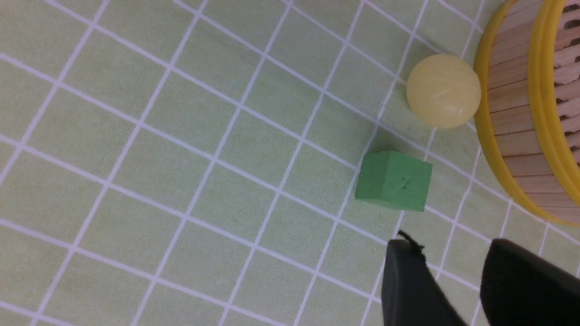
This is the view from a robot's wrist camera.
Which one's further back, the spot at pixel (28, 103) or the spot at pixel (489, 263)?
The spot at pixel (28, 103).

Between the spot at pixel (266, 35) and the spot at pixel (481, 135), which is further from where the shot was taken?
The spot at pixel (481, 135).

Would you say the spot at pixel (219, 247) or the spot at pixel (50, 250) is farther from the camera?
The spot at pixel (219, 247).

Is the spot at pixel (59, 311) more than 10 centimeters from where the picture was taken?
Yep.

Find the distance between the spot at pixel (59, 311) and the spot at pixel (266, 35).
20.7 centimeters.

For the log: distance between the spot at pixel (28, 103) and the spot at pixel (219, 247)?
13.3 centimeters.

